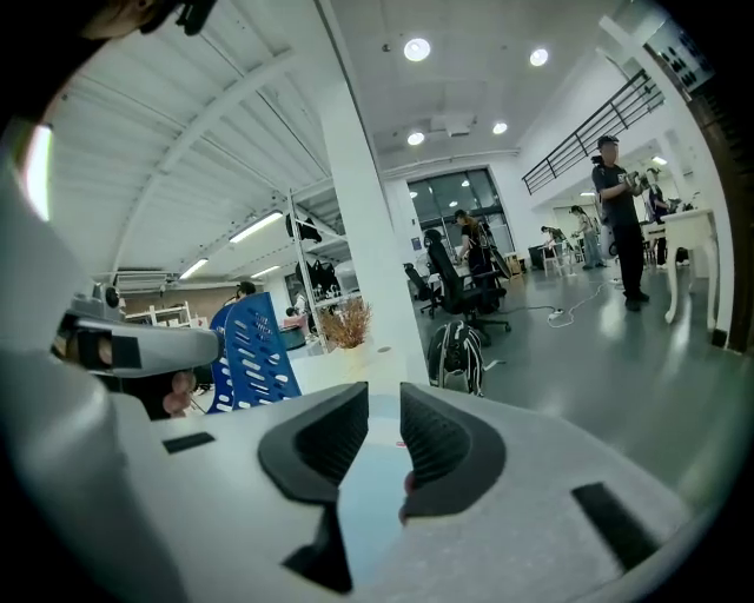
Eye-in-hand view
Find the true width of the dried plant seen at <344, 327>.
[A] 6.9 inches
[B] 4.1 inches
[A]
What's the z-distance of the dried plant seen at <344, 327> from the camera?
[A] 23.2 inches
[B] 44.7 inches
[A]
